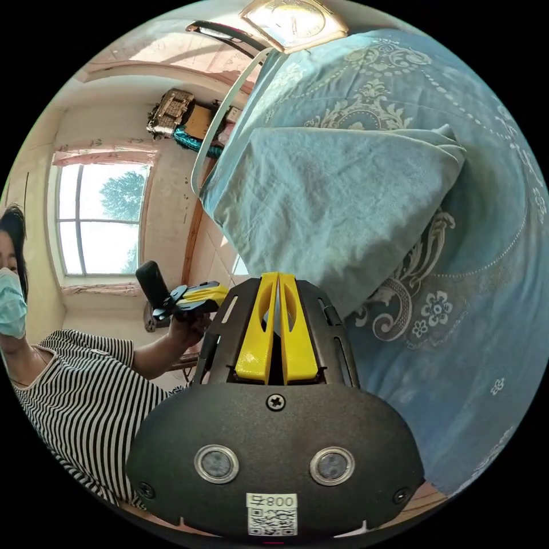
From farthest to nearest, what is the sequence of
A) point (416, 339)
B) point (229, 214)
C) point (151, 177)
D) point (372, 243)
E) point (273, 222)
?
point (151, 177) > point (229, 214) > point (273, 222) > point (372, 243) > point (416, 339)

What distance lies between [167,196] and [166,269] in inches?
81.66

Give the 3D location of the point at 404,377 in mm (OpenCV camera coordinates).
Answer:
(206, 159, 179)

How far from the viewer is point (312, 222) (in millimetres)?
325

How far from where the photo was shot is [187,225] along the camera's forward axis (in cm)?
381.1

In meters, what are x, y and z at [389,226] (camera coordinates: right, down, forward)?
(0.183, -0.086, 0.216)

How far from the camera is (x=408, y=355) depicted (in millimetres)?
184

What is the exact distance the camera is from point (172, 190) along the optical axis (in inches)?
119.31

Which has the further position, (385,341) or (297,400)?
(385,341)

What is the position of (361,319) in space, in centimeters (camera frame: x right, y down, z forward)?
(14.6, 7.1, 25.1)

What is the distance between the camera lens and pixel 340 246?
0.925 feet

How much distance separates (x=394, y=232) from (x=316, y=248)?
15.3 cm

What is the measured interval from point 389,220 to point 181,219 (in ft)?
15.02

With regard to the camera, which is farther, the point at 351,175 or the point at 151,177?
the point at 151,177

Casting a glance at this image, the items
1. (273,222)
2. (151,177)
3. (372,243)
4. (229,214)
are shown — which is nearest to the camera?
(372,243)

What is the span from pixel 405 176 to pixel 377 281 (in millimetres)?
186

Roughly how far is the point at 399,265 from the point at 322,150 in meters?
0.27

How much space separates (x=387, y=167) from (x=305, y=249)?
0.754 feet

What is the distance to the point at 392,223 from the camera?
21.3cm

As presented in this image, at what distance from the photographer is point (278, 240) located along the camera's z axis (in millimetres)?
387

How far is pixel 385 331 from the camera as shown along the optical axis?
0.22 meters

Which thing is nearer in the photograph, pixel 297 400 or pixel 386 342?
pixel 297 400

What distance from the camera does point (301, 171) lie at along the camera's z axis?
323 millimetres
